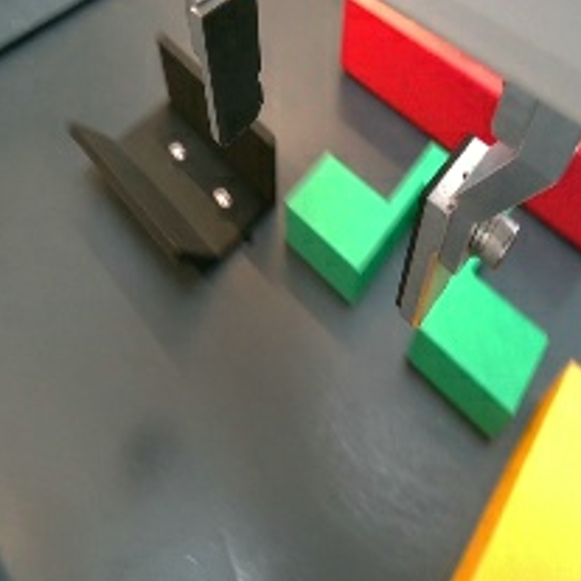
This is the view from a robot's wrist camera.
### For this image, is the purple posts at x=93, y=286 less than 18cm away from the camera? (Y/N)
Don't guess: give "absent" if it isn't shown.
absent

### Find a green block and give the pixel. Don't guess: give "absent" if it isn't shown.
x=470, y=343

